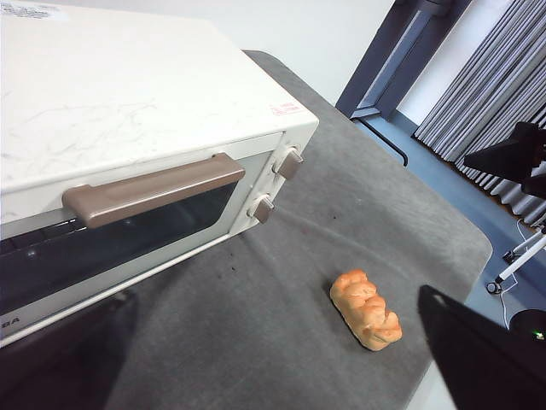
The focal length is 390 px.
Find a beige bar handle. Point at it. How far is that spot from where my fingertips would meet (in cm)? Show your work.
Where the fingertips would meet: at (282, 298), depth ≈ 12.3 cm
Beige bar handle: at (153, 190), depth ≈ 25.8 cm
Ahead = object depth − fingertip depth = 25.8 − 12.3 = 13.5 cm
Right of the fingertips ≈ -8.5 cm
Down from the fingertips ≈ -4.0 cm
Distance = √(ahead² + right² + down²) = √(13.5² + (-8.5)² + (-4.0)²) = 16.4 cm
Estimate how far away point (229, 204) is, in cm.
43.1
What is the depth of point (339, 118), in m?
1.010
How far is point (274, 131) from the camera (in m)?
0.368
